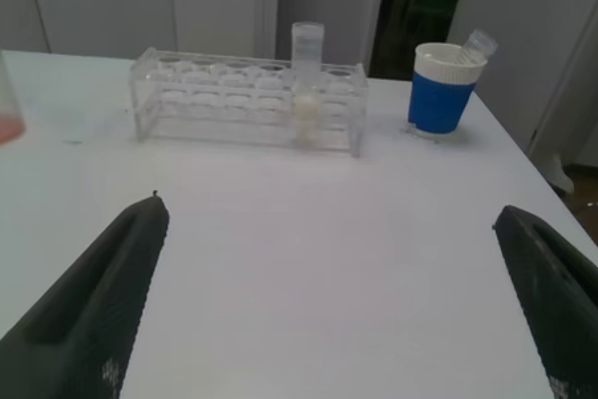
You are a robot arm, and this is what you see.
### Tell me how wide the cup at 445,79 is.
Approx. 0.061m

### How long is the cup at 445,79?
Approx. 0.102m

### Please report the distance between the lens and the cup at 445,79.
Approx. 0.457m

